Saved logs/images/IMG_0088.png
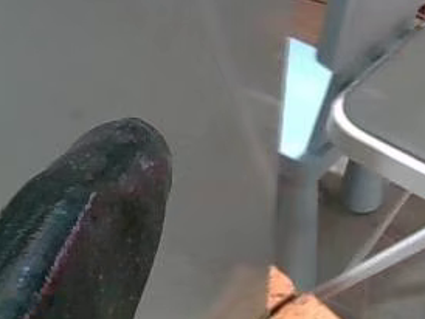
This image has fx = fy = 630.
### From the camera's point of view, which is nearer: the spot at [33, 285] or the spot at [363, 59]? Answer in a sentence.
Measured from the camera, the closer of the spot at [33, 285] and the spot at [363, 59] is the spot at [33, 285].

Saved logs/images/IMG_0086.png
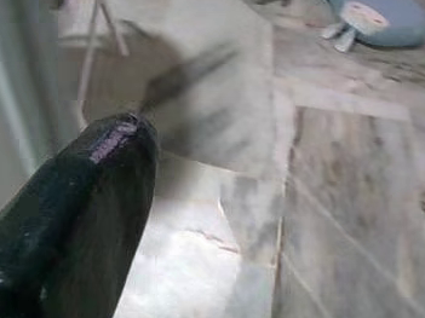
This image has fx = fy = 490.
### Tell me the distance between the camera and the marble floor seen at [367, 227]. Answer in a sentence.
The image puts the marble floor seen at [367, 227] at a depth of 101.7 centimetres.

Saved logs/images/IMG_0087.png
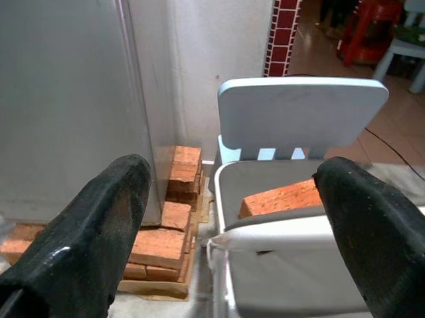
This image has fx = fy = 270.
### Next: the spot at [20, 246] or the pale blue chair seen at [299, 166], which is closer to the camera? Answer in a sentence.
Checking the spot at [20, 246] against the pale blue chair seen at [299, 166], the one with less depth is the pale blue chair seen at [299, 166].

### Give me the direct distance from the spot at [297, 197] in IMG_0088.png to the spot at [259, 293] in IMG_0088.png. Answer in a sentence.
Measured point to point, the spot at [297, 197] in IMG_0088.png and the spot at [259, 293] in IMG_0088.png are 24.5 centimetres apart.

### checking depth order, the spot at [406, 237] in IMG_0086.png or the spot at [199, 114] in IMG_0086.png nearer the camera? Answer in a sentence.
Between the spot at [199, 114] in IMG_0086.png and the spot at [406, 237] in IMG_0086.png, the nearer to the camera turns out to be the spot at [406, 237] in IMG_0086.png.

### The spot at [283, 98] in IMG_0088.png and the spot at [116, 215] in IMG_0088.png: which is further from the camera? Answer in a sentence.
For the spot at [283, 98] in IMG_0088.png versus the spot at [116, 215] in IMG_0088.png, the deeper object is the spot at [283, 98] in IMG_0088.png.

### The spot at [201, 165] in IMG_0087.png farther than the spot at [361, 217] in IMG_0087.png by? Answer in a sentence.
From the camera, the spot at [201, 165] in IMG_0087.png is more distant than the spot at [361, 217] in IMG_0087.png by 102.6 centimetres.

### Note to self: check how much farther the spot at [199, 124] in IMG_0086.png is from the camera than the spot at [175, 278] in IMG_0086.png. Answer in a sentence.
The distance from the camera to the spot at [199, 124] in IMG_0086.png exceeds that to the spot at [175, 278] in IMG_0086.png by 24.2 centimetres.

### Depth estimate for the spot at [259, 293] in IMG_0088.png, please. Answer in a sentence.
The depth of the spot at [259, 293] in IMG_0088.png is 72.0 centimetres.

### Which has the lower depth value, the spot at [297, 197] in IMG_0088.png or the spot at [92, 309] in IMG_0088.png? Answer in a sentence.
From the camera's viewpoint, the closer of the spot at [297, 197] in IMG_0088.png and the spot at [92, 309] in IMG_0088.png is the spot at [92, 309] in IMG_0088.png.

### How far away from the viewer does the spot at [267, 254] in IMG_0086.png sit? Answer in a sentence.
Seen from the camera, the spot at [267, 254] in IMG_0086.png lies at a depth of 96.2 centimetres.

